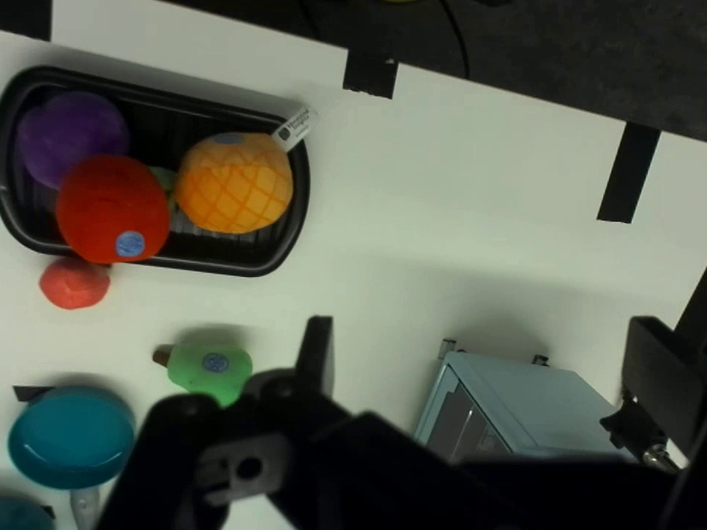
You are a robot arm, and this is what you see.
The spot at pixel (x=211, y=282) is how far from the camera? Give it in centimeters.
That's 54.6 centimeters.
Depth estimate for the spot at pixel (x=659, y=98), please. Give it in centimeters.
Its depth is about 151.4 centimeters.
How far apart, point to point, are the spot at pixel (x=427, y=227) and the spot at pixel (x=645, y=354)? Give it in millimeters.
Estimated: 440 millimeters.
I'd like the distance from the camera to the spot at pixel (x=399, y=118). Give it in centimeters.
Roughly 53.2 centimeters from the viewpoint.
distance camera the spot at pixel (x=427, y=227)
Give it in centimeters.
Roughly 58.0 centimeters from the viewpoint.
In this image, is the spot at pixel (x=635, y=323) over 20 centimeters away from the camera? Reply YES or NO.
NO.
